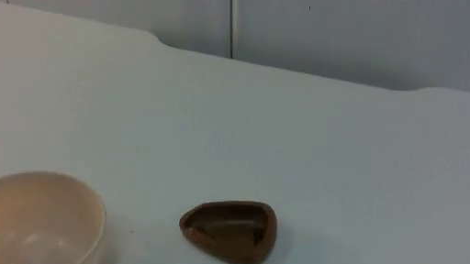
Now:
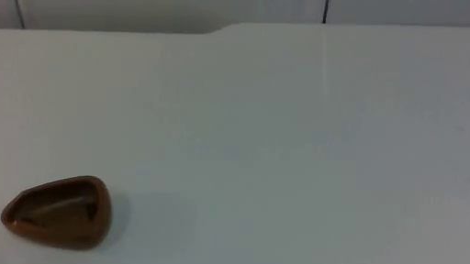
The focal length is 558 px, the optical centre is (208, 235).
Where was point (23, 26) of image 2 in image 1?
[231, 54]
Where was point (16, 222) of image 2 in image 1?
[192, 229]
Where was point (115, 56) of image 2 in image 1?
[308, 97]
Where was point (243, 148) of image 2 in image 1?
[416, 209]
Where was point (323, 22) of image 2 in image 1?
out of view
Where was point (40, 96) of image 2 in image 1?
[233, 122]
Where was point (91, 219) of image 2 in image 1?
[256, 242]
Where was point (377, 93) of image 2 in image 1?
out of view
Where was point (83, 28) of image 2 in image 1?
[284, 67]
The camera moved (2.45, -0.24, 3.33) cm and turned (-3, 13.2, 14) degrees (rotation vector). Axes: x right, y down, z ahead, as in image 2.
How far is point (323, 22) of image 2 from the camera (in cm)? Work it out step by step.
Match in image 1: out of view, so can't triangulate
Depth by eye ~ 72.1 cm
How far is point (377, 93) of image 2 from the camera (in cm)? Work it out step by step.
Match in image 1: out of view, so can't triangulate
Depth by eye ~ 62.5 cm
